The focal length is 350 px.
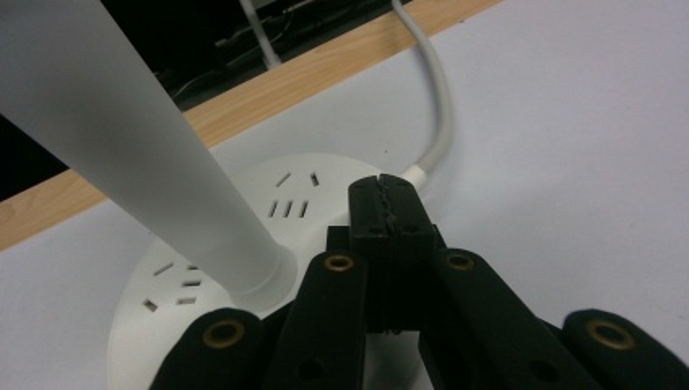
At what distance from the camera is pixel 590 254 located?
0.120 meters

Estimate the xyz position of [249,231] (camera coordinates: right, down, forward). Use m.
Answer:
(-0.025, 0.010, 0.093)

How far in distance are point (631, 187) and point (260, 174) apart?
5.62 inches

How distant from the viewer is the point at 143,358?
10.8cm

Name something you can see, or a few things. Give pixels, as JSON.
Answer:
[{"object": "cable", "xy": [439, 104]}]

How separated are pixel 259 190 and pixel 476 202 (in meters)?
0.088

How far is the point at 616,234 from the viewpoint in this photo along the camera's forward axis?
4.79 inches

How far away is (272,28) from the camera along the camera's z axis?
5.510 ft

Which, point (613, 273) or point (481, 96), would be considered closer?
point (613, 273)

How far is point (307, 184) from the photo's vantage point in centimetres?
13.3

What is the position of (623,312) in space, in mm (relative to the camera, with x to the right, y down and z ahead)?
(86, 36, 107)

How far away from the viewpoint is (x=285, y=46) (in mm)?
1693

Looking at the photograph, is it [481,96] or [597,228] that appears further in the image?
[481,96]

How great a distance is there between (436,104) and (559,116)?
57 mm

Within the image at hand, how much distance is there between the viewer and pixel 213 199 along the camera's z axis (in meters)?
0.080

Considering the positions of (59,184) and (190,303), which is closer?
(190,303)

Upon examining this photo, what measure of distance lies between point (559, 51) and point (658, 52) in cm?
4.1

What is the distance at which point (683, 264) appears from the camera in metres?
0.111
